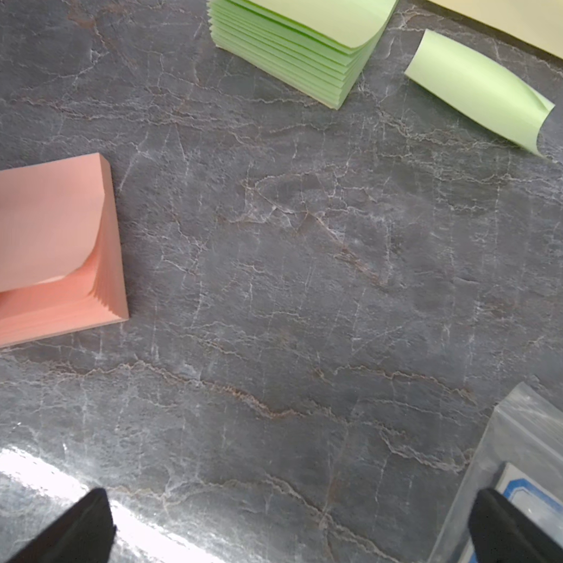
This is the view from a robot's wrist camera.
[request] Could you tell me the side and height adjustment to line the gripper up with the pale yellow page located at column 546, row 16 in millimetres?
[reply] right by 144, up by 131
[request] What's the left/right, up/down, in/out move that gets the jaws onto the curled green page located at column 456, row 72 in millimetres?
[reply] right by 88, up by 103, forward by 167
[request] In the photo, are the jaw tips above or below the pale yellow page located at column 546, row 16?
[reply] below
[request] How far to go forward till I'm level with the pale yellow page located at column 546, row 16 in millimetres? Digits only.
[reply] 194
